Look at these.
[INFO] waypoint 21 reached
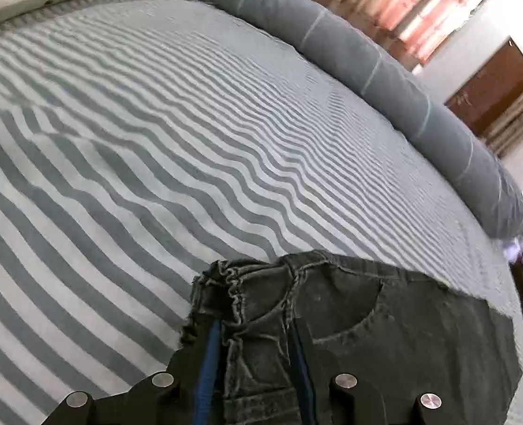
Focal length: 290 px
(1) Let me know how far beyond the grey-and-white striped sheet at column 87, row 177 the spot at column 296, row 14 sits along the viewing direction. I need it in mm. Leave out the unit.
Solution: 460
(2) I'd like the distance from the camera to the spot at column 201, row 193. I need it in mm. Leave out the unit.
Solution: 184
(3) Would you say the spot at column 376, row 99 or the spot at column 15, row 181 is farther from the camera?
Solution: spot at column 376, row 99
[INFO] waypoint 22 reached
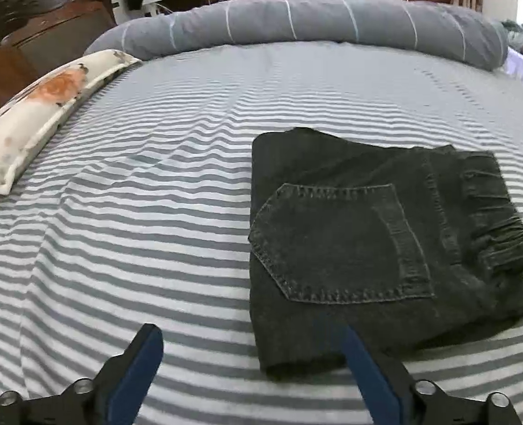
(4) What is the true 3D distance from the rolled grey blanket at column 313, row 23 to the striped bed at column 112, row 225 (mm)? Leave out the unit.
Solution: 832
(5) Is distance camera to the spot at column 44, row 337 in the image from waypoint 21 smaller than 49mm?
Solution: No.
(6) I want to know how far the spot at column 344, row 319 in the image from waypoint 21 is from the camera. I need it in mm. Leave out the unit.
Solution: 173
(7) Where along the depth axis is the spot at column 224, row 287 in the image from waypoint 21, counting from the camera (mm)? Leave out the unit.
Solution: 142
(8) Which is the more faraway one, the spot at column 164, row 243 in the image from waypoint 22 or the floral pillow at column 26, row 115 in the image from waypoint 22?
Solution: floral pillow at column 26, row 115 in the image from waypoint 22
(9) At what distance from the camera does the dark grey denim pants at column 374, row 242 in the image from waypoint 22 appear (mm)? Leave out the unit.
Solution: 206
